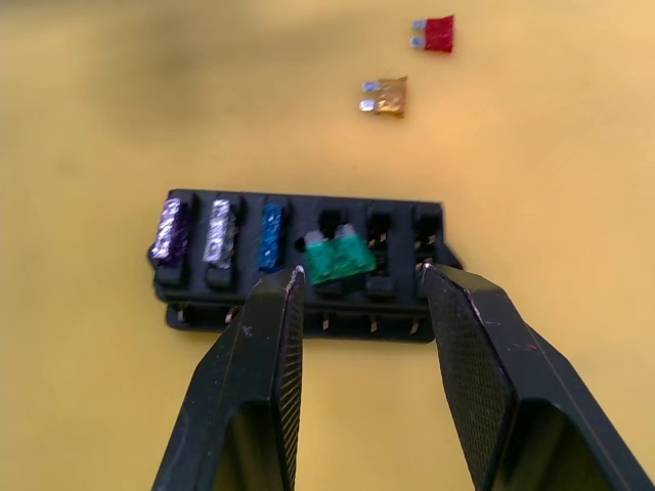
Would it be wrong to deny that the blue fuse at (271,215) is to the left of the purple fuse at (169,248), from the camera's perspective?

no

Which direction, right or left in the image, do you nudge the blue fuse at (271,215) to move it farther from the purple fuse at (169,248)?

right

